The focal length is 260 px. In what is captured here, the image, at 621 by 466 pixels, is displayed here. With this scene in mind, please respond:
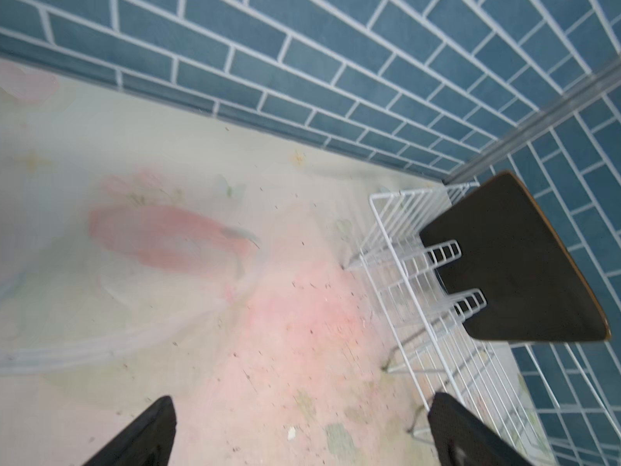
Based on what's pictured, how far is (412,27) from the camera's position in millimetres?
382

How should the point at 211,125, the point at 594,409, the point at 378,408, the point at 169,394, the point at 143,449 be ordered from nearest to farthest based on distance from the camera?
the point at 143,449
the point at 169,394
the point at 378,408
the point at 211,125
the point at 594,409

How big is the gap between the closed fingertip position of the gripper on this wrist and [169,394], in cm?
20.8

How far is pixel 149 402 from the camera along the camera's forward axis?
8.66 inches

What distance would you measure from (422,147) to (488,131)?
0.482 feet

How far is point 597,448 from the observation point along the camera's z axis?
0.476 metres

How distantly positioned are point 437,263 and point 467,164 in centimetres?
37.9

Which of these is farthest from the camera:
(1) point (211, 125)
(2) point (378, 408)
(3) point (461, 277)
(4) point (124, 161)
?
(3) point (461, 277)

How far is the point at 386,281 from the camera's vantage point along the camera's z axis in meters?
0.444

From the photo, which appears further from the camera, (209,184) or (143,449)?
(209,184)

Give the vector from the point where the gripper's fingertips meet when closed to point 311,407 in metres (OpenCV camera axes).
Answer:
(0.004, 0.133, 0.202)

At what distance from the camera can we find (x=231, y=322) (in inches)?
11.27

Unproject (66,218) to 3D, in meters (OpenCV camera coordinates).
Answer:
(-0.240, -0.014, 0.249)

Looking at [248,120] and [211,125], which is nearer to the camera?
[211,125]

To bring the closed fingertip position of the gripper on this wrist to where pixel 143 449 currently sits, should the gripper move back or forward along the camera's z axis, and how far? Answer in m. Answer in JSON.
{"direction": "back", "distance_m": 0.024}

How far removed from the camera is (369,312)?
1.299 feet

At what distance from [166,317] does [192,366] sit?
5.3 centimetres

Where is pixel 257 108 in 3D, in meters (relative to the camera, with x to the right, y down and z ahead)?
(-0.088, -0.186, 0.435)

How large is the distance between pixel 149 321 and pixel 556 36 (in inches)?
26.87

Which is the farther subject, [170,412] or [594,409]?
[594,409]

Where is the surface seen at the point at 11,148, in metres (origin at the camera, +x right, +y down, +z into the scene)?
(-0.292, -0.077, 0.252)

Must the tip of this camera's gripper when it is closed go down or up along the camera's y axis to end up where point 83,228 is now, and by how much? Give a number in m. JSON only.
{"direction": "up", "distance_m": 0.062}

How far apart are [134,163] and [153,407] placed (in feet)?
1.003

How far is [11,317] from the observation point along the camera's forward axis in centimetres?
19.9

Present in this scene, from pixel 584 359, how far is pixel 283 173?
0.661 metres

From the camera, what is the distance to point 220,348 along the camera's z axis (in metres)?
0.269

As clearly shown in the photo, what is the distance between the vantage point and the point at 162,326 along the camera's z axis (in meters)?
0.250
